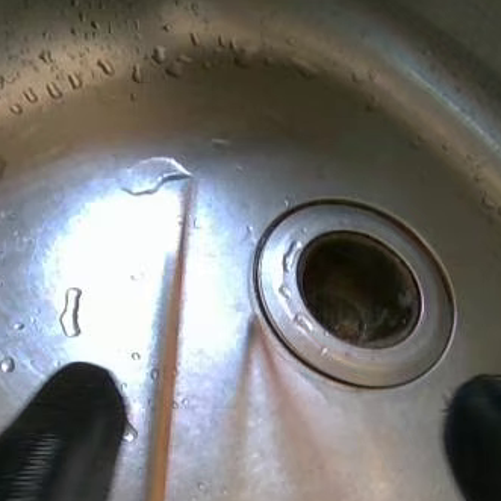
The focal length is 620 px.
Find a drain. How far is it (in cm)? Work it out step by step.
Pixel: (357, 286)
Edge pixels: (278, 219), (428, 368)
Apparent size = √((428 - 278)² + (368 - 219)²) = 211 px
Real size ≈ 10.0 cm
Depth = focal length × real size / apparent size = 620 × 10.0 / 211 = 29.4 cm
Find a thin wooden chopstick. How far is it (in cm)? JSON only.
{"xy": [161, 439], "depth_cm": 24.2}
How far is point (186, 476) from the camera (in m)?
0.239
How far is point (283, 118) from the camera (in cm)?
31.6
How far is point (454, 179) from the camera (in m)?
0.328
